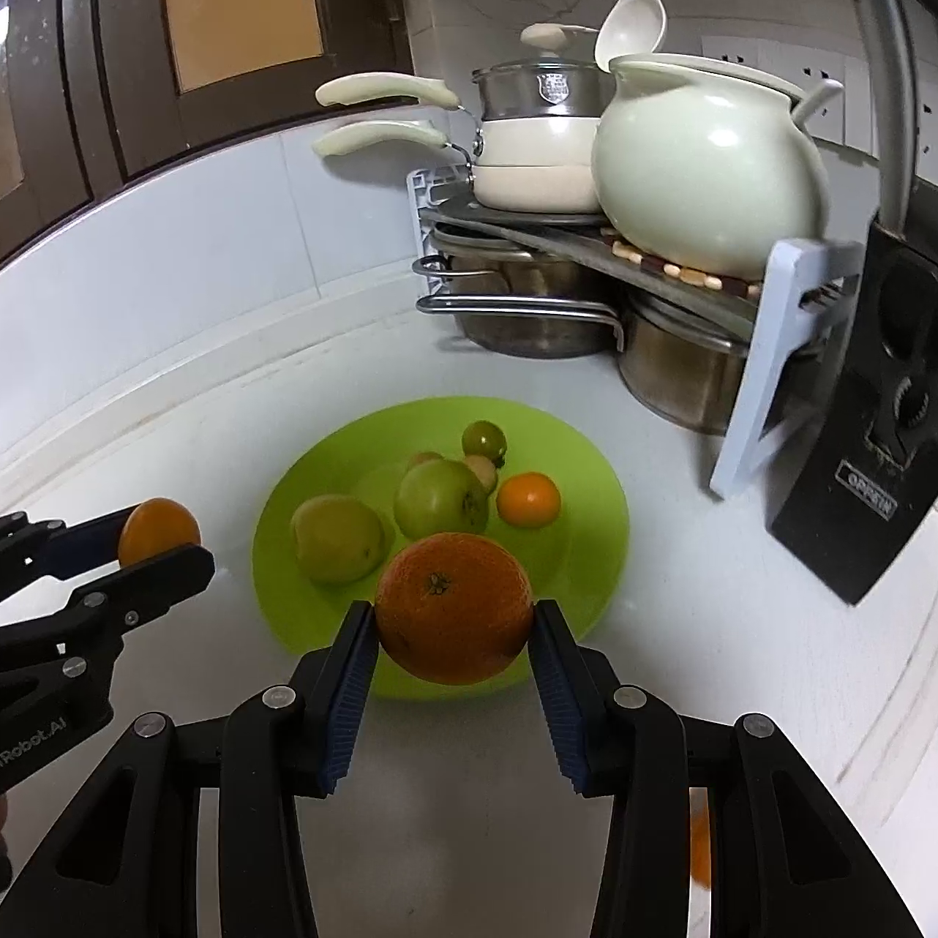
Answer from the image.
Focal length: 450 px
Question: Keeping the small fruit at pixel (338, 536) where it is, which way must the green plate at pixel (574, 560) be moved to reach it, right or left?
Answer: Left

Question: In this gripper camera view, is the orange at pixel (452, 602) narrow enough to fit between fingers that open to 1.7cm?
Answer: No

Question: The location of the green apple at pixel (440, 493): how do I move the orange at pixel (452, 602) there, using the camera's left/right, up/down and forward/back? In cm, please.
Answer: 1cm left, 2cm up, 13cm forward

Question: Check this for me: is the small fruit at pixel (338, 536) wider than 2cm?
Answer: Yes

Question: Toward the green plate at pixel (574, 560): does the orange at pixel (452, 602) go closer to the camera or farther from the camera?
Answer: Farther

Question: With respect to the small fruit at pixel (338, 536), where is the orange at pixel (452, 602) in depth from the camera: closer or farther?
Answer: Closer

